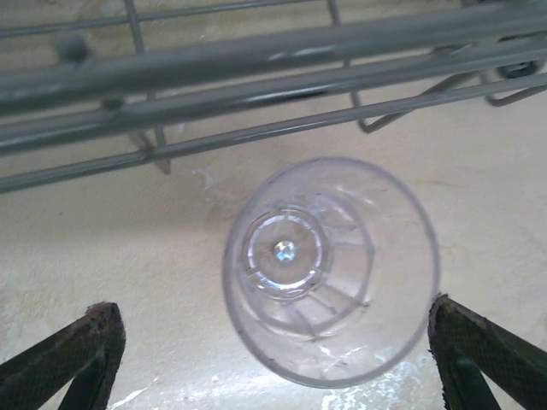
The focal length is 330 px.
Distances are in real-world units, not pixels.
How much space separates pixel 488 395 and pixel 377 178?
15.7 centimetres

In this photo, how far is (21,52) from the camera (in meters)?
0.187

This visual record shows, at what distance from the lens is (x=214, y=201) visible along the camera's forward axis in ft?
0.662

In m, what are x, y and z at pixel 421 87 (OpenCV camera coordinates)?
(0.107, -0.081, 0.233)

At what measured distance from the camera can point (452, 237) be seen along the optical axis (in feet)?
0.750

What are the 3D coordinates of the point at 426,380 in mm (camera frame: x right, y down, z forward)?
(103, 117, 217)

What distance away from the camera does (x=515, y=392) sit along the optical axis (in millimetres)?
65

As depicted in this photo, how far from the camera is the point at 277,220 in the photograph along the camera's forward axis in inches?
8.16

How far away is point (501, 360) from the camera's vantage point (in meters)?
0.069

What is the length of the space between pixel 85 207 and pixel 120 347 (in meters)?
0.119

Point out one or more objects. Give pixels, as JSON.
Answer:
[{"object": "clear cup", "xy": [329, 269]}]

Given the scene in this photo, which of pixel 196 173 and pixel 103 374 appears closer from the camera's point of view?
pixel 103 374

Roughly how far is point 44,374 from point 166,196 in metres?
0.137

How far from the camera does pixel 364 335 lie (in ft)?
0.694

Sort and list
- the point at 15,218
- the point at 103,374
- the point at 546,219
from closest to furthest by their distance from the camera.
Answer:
the point at 103,374 → the point at 15,218 → the point at 546,219

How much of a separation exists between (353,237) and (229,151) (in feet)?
0.314

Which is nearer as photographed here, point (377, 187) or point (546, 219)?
point (377, 187)

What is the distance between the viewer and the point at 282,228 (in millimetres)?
207
